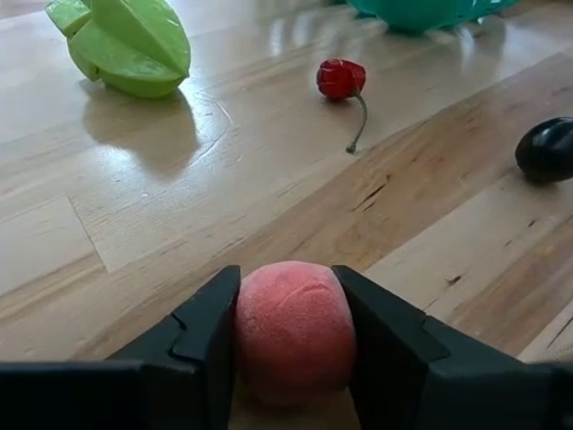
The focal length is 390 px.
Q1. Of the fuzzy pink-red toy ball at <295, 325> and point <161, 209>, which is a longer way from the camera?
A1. Point <161, 209> is further.

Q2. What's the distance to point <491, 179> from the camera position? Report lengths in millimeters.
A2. Point <491, 179> sits about 161 millimeters away.

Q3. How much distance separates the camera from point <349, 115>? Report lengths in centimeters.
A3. Looks like 18.3 centimeters.

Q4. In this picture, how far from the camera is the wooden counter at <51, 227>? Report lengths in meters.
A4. 0.127 meters.

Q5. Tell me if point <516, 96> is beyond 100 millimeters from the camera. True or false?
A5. True

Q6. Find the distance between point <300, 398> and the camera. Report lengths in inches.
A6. Roughly 3.3 inches from the viewpoint.

